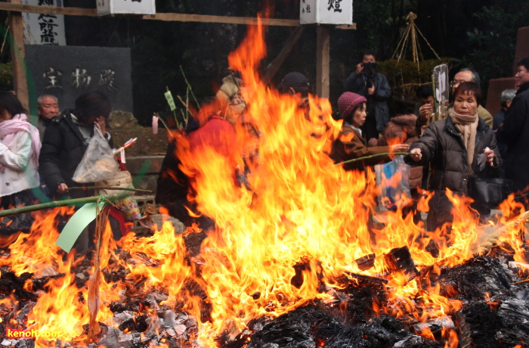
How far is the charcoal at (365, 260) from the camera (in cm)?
390.4
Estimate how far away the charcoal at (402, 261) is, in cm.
384.8
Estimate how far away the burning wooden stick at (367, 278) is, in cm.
363.3
